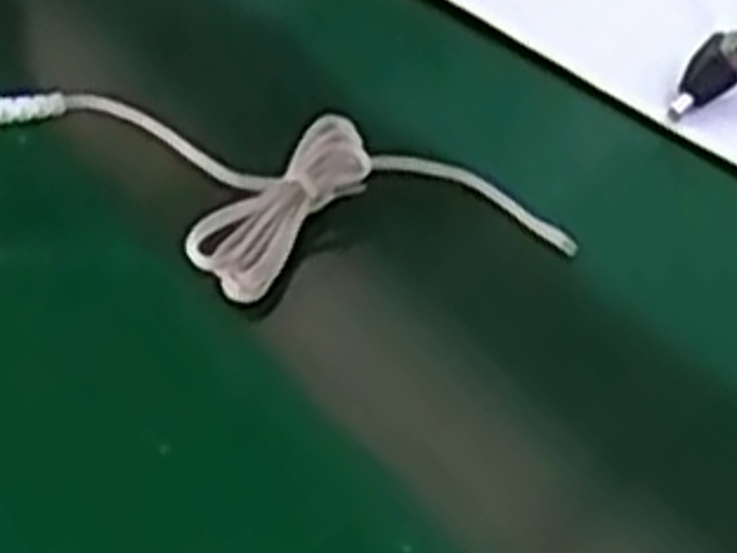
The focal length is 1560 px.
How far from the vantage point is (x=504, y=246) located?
21.09 inches

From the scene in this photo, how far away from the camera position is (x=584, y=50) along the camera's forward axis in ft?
2.016

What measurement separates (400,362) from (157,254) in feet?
0.284

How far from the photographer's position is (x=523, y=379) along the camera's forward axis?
514 mm

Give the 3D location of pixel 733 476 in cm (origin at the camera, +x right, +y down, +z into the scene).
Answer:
(11.4, 6.3, 50.3)

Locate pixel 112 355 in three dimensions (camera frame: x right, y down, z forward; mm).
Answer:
(-83, 26, 502)

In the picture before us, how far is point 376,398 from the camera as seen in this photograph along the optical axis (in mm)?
509

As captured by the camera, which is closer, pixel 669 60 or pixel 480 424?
pixel 480 424

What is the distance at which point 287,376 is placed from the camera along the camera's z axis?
1.662ft

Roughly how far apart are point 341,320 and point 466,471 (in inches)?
2.49

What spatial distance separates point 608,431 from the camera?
507 mm

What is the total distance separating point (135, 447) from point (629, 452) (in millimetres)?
157

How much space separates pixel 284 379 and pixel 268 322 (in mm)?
19

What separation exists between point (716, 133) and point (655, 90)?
27 mm

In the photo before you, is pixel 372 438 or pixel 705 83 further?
pixel 705 83

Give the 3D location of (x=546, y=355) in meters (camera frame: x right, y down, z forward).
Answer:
(0.057, 0.026, 0.517)

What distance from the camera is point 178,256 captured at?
498 mm

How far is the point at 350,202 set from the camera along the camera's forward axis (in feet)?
1.746

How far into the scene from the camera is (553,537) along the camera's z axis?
49.9 cm

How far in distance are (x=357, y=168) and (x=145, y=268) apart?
3.32 inches

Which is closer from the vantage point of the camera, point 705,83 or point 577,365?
point 577,365
